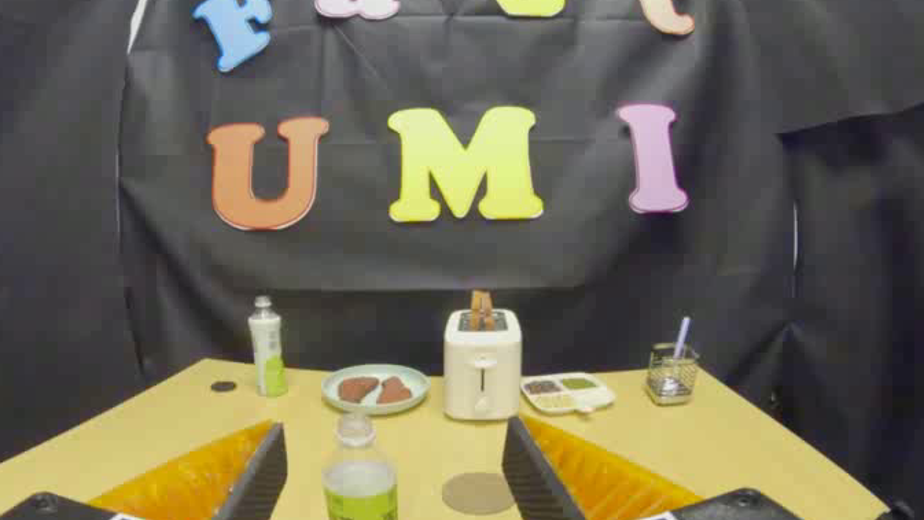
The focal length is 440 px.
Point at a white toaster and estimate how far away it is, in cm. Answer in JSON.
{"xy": [481, 350], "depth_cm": 65.1}
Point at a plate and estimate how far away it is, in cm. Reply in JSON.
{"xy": [378, 371], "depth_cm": 87.7}
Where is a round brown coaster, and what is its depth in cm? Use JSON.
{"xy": [475, 491], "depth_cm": 43.0}
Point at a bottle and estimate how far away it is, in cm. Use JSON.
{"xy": [360, 478], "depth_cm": 29.4}
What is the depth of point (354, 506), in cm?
28.9
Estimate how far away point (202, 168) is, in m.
1.03
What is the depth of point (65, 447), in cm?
42.6
